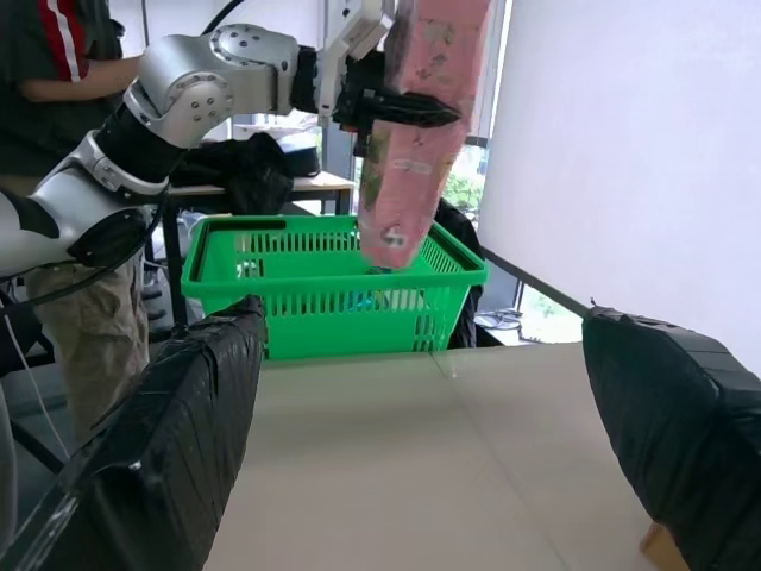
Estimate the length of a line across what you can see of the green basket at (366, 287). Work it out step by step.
Real span ≈ 36.4 cm
Edges: (182, 287), (469, 287)
Apparent span = 469 − 182 = 287 px
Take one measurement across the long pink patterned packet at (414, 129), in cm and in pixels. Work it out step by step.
Real span ≈ 7.2 cm
Edges: (374, 122), (464, 139)
Apparent span = √((464 − 374)² + (139 − 122)²) = 92 px
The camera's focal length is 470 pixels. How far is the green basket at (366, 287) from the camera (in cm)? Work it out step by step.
Distance = focal length × real span / apparent span = 470 × 36.4 / 287 = 59.6 cm
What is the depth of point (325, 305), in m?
0.62
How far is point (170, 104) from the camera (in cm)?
31.5
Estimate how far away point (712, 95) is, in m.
0.74
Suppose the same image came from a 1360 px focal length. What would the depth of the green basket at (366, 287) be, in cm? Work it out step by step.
Distance = focal length × real span / apparent span = 1360 × 36.4 / 287 = 172.5 cm
